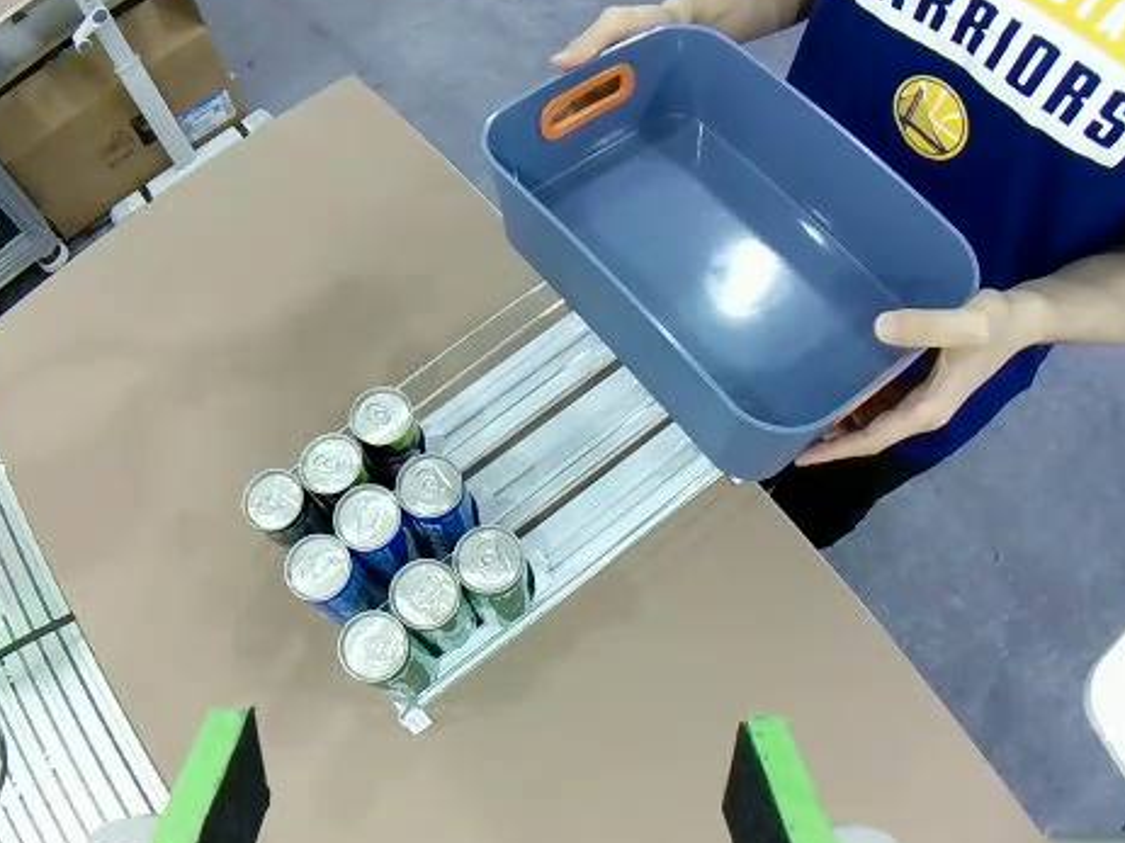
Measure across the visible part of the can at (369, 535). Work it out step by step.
Real size ≈ 4.7 cm
Edge pixels: (350, 550), (400, 511)
Apparent size = √((400 − 350)² + (550 − 511)²) = 63 px
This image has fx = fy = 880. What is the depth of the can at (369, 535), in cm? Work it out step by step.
Distance from the camera = focal length × real size ÷ apparent size = 880 × 4.7 ÷ 63 = 65.7 cm
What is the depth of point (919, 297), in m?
0.510
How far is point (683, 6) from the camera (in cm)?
59.9
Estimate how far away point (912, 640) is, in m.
1.570
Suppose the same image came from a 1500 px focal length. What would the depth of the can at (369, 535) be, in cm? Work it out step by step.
Distance from the camera = focal length × real size ÷ apparent size = 1500 × 4.7 ÷ 63 = 111.9 cm
